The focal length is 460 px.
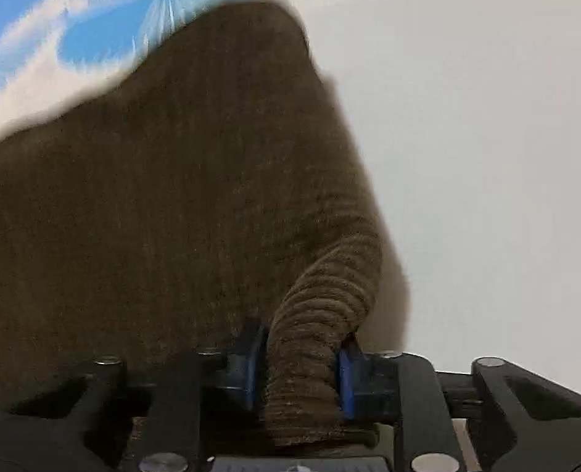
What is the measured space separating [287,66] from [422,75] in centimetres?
13.6

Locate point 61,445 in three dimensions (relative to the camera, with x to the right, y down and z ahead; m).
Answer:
(-0.035, 0.032, 0.059)

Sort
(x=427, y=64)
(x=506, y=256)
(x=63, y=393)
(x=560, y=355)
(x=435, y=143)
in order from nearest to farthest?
(x=63, y=393)
(x=560, y=355)
(x=506, y=256)
(x=435, y=143)
(x=427, y=64)

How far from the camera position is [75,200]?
0.647 feet

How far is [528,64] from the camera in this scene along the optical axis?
26.5cm

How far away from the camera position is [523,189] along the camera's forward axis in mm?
222

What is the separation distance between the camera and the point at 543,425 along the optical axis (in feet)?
0.20

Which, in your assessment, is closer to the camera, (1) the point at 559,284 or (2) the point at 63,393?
(2) the point at 63,393

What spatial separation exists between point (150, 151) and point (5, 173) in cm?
11.1

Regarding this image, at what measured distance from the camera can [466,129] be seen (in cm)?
24.9

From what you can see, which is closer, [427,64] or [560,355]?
[560,355]

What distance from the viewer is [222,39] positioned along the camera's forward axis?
0.643 ft

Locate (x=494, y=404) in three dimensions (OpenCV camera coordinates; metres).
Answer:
(0.037, 0.031, 0.074)

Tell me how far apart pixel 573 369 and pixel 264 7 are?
0.723ft

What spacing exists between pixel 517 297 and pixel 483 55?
17.5 centimetres

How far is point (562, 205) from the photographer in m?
0.21

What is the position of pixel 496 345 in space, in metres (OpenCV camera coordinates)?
(0.092, 0.050, 0.189)

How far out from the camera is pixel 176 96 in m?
0.20

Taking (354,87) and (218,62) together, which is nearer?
(218,62)

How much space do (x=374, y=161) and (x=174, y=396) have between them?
201mm

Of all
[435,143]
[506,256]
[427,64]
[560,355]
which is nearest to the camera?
[560,355]

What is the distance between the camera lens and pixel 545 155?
0.23m
